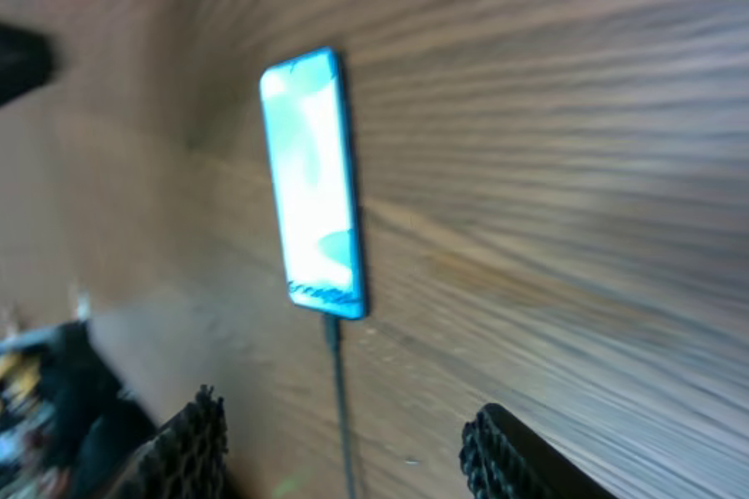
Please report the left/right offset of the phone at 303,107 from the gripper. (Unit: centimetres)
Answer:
3.4 to the left
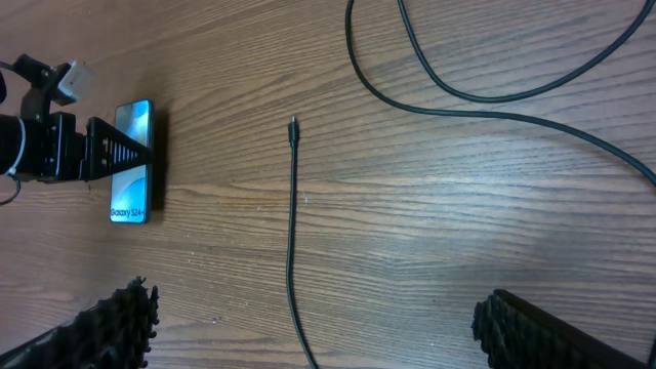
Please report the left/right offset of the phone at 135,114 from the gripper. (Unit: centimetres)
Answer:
24.6 to the left
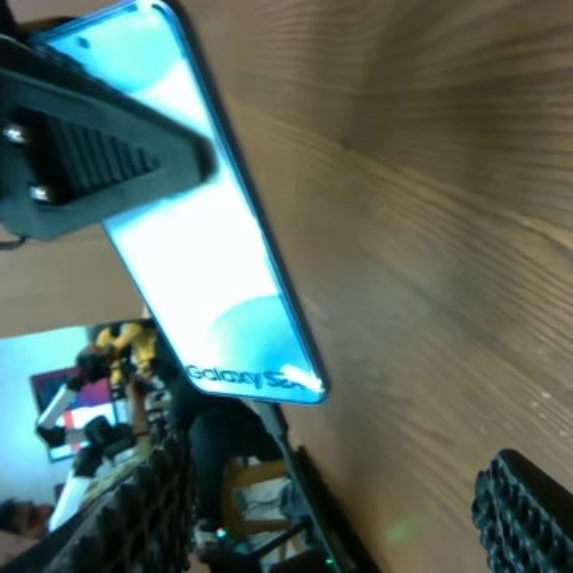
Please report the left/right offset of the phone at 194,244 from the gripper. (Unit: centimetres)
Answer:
5.8 to the left
